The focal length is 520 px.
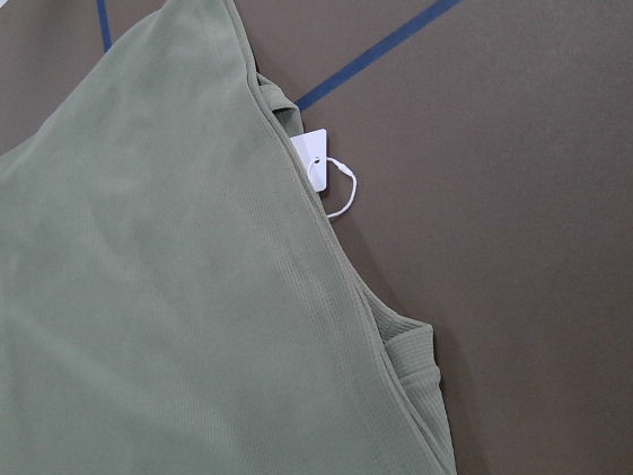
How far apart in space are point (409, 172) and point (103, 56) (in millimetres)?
337

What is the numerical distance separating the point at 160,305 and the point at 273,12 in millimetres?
218

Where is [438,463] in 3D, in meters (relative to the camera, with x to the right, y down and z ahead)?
(0.053, 0.099, 0.229)

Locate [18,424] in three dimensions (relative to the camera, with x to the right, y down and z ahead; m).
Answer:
(-0.219, 0.138, 0.385)

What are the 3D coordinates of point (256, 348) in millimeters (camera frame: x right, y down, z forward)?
(-34, 63, 297)

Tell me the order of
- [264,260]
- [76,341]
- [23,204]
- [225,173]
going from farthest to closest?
1. [23,204]
2. [76,341]
3. [225,173]
4. [264,260]

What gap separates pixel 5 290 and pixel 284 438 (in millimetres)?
314

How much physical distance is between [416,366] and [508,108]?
13.4cm

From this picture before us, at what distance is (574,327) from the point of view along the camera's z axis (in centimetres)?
21.9

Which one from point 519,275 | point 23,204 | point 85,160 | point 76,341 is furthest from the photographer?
point 23,204

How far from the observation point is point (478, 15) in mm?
282

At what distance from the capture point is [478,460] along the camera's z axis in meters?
0.225

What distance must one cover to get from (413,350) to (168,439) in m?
0.163

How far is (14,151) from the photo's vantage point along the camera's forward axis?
51.2 cm

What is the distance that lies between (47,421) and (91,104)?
0.264 m

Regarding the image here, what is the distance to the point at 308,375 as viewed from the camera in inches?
10.71

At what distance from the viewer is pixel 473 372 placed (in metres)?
0.236

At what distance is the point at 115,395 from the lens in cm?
34.4

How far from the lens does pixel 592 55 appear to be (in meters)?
0.244

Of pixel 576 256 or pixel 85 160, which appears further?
pixel 85 160

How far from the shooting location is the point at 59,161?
462 millimetres

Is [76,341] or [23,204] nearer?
[76,341]

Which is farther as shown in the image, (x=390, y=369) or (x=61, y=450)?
(x=61, y=450)
